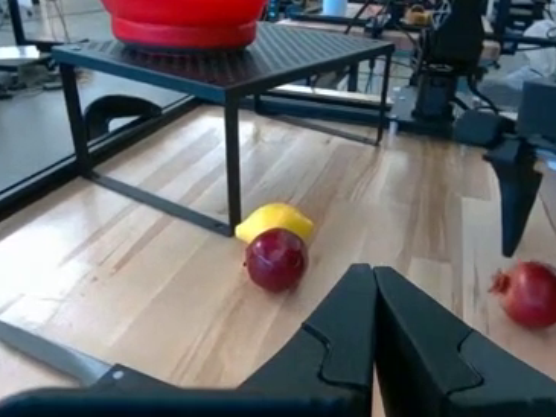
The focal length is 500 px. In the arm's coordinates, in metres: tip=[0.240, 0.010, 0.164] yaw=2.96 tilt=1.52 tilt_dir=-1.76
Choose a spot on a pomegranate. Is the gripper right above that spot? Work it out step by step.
Pomegranate: pixel (536, 296)
Where the gripper would land: below the picture
Error right in the picture ≈ 0.154 m
Error up in the picture ≈ 0.208 m
Picture right, in the arm's axes = (cos(yaw), sin(yaw)) = (cos(2.96), sin(2.96)) = (-0.984, 0.181)
Picture up, in the arm's axes = (-sin(yaw), cos(yaw)) = (-0.181, -0.984)
Move = error right × picture right + error up × picture up = 0.154 × (-0.984, 0.181) + 0.208 × (-0.181, -0.984) = (-0.189, -0.177) m
Target = tip + move = (0.240, 0.010) + (-0.189, -0.177) = (0.051, -0.167) m
Distance to move = √((-0.189)² + (-0.177)²) = 0.259 m
Lined up (within 0.02 m)? 0.259 ≥ 0.02, so no
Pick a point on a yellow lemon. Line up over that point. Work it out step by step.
Yellow lemon: pixel (274, 219)
Where the gripper would land: below the picture
Error right in the picture ≈ -0.042 m
Error up in the picture ≈ 0.285 m
Picture right, in the arm's axes = (cos(yaw), sin(yaw)) = (cos(2.96), sin(2.96)) = (-0.984, 0.181)
Picture up, in the arm's axes = (-sin(yaw), cos(yaw)) = (-0.181, -0.984)
Move = error right × picture right + error up × picture up = -0.042 × (-0.984, 0.181) + 0.285 × (-0.181, -0.984) = (-0.010, -0.288) m
Target = tip + move = (0.240, 0.010) + (-0.010, -0.288) = (0.230, -0.278) m
Distance to move = √((-0.010)² + (-0.288)²) = 0.288 m
Lined up before moving (within 0.02 m)? 0.288 ≥ 0.02, so no
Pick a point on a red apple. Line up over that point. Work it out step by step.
Red apple: pixel (278, 259)
Where the gripper would land: below the picture
Error right in the picture ≈ -0.034 m
Error up in the picture ≈ 0.230 m
Picture right, in the arm's axes = (cos(yaw), sin(yaw)) = (cos(2.96), sin(2.96)) = (-0.984, 0.181)
Picture up, in the arm's axes = (-sin(yaw), cos(yaw)) = (-0.181, -0.984)
Move = error right × picture right + error up × picture up = -0.034 × (-0.984, 0.181) + 0.230 × (-0.181, -0.984) = (-0.008, -0.232) m
Target = tip + move = (0.240, 0.010) + (-0.008, -0.232) = (0.232, -0.222) m
Distance to move = √((-0.008)² + (-0.232)²) = 0.232 m
Lined up before moving (within 0.02 m)? 0.232 ≥ 0.02, so no
